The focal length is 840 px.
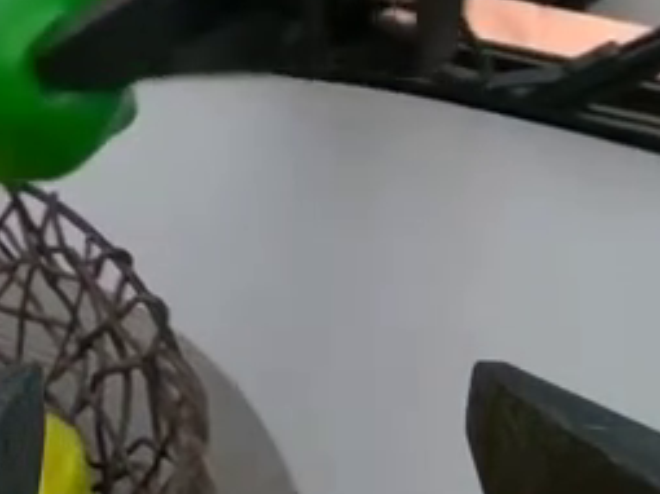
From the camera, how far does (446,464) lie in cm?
38.8

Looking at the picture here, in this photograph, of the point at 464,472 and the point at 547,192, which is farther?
the point at 547,192

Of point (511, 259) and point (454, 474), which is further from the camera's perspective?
point (511, 259)

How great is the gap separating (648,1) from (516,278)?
2.408 m

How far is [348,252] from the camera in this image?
0.475 m

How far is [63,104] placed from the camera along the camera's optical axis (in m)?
0.213

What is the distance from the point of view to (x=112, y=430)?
1.036 feet

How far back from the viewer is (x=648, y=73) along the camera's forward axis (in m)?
0.552

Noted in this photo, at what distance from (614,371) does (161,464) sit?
0.833 feet

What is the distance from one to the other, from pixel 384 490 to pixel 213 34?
226 mm

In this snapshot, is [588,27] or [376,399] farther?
[588,27]

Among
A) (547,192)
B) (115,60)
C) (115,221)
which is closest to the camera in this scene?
(115,60)

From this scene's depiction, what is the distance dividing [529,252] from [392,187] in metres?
0.086

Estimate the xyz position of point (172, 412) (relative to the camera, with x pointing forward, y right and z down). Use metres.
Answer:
(0.261, -0.050, 0.052)

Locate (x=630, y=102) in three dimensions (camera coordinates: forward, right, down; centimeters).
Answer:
(60.1, 19.4, -9.6)

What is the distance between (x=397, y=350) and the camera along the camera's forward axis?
430 mm

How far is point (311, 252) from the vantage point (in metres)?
0.470

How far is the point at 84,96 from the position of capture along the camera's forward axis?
216mm

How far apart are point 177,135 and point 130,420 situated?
9.83 inches

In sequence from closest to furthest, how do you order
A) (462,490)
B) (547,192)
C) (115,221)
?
1. (462,490)
2. (115,221)
3. (547,192)

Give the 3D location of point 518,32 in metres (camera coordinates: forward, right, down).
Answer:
(0.677, 0.140, -0.163)

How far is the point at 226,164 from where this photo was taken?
51.2 centimetres

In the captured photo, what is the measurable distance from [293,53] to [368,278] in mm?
235
